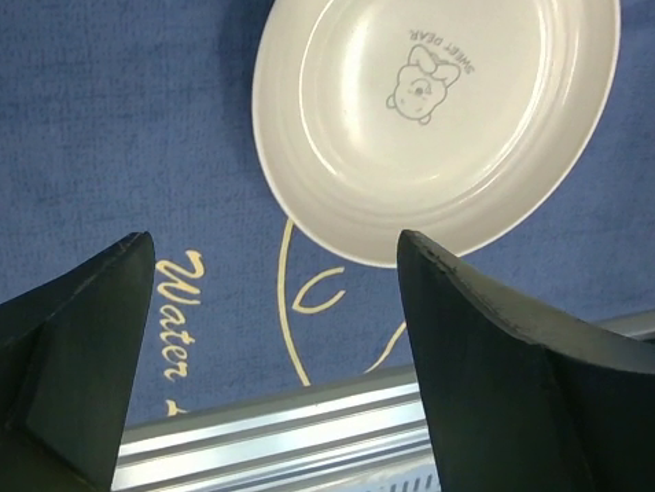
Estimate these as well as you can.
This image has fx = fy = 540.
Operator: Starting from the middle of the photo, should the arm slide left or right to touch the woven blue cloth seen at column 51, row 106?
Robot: Left.
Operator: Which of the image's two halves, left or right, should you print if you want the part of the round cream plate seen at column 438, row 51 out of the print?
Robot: Left.
